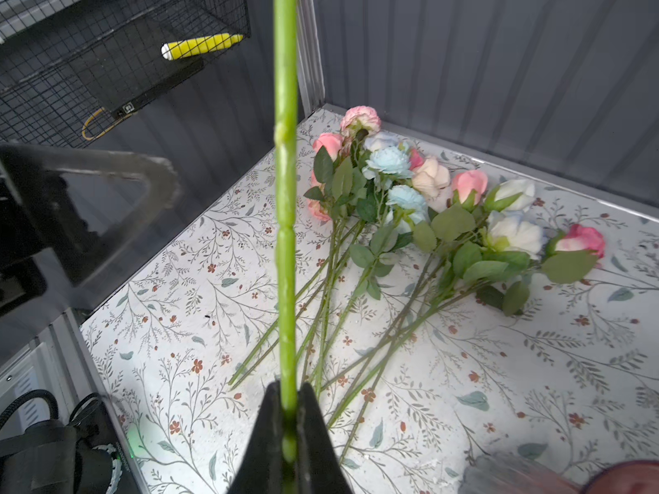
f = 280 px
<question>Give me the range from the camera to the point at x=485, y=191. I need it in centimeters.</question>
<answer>~51.8 cm</answer>
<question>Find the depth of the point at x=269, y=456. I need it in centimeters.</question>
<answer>~6.2 cm</answer>
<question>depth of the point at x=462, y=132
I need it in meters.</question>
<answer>~0.592 m</answer>
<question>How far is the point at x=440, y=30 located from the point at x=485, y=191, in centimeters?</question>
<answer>~26.4 cm</answer>
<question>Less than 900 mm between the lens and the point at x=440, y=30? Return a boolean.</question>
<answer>True</answer>
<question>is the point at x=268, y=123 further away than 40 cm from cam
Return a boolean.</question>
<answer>True</answer>
